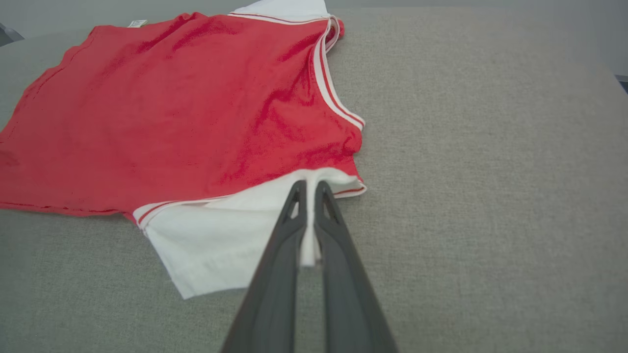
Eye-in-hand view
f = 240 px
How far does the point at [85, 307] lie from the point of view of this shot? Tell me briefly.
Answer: 18.4 centimeters, roughly.
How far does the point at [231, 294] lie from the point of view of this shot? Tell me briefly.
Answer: 17.6 centimeters, roughly.
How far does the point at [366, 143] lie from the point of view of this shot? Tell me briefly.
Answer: 21.8 centimeters, roughly.
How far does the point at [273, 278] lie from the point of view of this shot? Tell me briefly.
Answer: 6.4 centimeters, roughly.
